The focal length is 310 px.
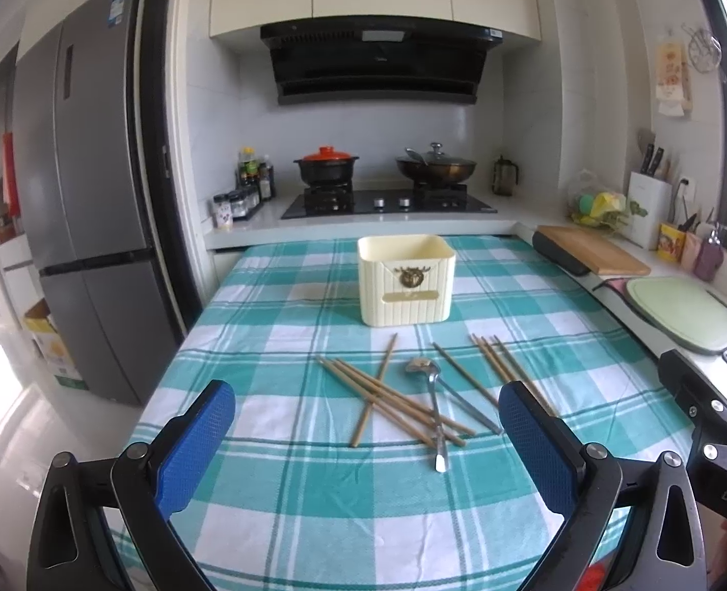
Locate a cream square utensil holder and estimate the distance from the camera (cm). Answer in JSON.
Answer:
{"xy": [407, 279], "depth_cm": 50.8}

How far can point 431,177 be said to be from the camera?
1060mm

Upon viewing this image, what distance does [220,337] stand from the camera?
533 mm

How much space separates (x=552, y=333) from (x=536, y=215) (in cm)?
68.8

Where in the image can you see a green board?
(683, 313)

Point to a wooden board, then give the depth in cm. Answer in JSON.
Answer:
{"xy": [592, 249], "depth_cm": 66.2}

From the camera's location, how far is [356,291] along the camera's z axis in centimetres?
67.1

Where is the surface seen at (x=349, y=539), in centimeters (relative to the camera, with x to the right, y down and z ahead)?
(-1.4, 23.2, 23.4)

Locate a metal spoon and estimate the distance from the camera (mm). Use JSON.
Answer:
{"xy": [433, 405], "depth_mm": 383}

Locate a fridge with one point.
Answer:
(87,185)

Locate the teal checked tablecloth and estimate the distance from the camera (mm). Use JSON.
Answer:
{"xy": [286, 516], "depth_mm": 254}

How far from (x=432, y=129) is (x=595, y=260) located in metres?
1.020

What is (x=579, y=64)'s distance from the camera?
0.724m

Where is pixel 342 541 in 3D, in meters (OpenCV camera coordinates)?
(-0.021, 0.233, 0.232)

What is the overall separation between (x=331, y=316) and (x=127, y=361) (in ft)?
3.676

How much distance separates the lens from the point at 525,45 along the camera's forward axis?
878mm

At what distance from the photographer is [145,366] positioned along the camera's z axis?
108.8 centimetres

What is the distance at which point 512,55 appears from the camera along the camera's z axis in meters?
1.024

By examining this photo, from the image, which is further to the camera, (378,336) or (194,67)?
(194,67)

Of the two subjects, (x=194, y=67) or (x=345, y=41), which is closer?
(x=194, y=67)

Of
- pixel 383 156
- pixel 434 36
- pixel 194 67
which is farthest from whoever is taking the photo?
pixel 383 156

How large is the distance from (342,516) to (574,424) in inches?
12.34

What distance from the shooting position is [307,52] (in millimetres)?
951
